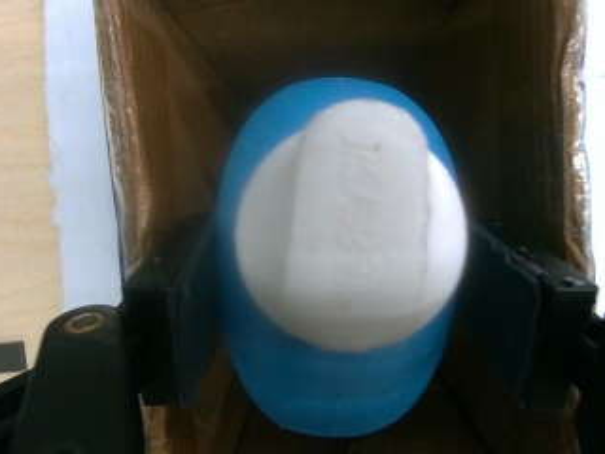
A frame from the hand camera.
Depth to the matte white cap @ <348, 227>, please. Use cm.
6.7 cm or so.
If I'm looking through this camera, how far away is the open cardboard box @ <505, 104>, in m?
Approximately 0.104 m.
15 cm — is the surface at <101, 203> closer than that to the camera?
no
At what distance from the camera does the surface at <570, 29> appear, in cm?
8.0 cm from the camera.
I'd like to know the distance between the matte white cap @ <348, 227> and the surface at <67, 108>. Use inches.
About 10.3 in.
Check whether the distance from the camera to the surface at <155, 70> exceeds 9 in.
no
